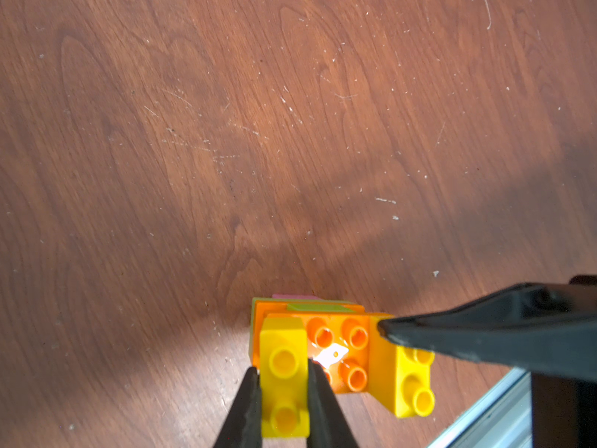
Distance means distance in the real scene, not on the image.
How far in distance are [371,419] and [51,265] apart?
0.227 metres

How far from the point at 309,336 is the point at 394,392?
1.62 inches

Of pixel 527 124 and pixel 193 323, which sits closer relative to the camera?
pixel 193 323

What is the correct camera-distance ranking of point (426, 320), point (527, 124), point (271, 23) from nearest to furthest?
point (426, 320) → point (271, 23) → point (527, 124)

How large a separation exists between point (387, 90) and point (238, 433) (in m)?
0.237

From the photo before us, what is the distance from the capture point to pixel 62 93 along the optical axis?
145 millimetres

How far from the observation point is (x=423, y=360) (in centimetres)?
10.9

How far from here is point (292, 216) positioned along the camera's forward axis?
0.180 m

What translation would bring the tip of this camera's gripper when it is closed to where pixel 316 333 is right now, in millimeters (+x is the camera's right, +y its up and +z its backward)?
(13, 8, -15)

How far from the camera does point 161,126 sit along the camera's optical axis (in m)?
0.159

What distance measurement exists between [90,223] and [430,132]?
262 mm

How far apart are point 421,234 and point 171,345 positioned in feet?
0.655

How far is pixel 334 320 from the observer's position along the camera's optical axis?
0.383 ft

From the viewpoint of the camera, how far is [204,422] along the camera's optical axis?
0.485 feet

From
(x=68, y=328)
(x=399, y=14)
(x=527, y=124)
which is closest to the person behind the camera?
(x=68, y=328)

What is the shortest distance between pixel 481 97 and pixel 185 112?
0.264 metres

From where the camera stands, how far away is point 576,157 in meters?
0.281

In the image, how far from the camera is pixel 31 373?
125mm

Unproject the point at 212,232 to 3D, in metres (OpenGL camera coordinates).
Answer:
(-0.057, -0.006, -0.162)

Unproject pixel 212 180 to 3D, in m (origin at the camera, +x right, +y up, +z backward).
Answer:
(-0.058, 0.027, -0.166)

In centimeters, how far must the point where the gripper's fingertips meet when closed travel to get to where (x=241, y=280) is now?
8.0

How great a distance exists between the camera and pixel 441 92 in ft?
0.771

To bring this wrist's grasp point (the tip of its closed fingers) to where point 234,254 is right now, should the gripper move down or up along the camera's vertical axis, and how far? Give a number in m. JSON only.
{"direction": "up", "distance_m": 0.034}

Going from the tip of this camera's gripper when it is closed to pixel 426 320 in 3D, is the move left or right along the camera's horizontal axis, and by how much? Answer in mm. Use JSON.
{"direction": "right", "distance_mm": 61}

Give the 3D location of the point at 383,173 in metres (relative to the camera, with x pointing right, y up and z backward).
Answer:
(0.067, 0.037, -0.207)

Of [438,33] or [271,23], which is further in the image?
[438,33]
